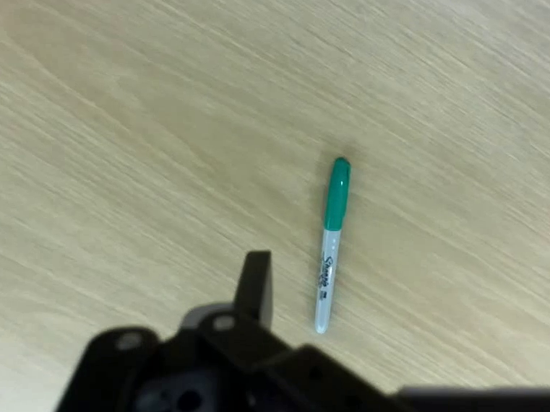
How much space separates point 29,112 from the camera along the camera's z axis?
0.38 meters

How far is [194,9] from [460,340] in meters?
0.30

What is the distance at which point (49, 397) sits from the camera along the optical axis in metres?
0.46

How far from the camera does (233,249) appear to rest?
39.6 centimetres

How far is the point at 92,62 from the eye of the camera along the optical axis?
36.5cm

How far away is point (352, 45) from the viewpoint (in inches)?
13.40

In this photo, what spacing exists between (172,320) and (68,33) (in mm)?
219

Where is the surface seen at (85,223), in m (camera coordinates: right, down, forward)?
(-0.139, 0.013, 0.402)

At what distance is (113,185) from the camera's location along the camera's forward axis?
1.281 ft

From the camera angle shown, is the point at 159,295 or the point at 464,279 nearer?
the point at 464,279

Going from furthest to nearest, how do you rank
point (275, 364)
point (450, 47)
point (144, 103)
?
1. point (144, 103)
2. point (450, 47)
3. point (275, 364)

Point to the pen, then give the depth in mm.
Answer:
[332,246], 376 mm

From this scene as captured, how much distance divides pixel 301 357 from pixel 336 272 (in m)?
0.30

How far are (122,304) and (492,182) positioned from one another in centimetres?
29.1

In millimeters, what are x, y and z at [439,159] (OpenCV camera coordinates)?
(112, -32, 356)

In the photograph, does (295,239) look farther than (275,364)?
Yes

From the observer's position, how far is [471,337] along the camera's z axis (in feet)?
1.30

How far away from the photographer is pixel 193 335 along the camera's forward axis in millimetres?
117
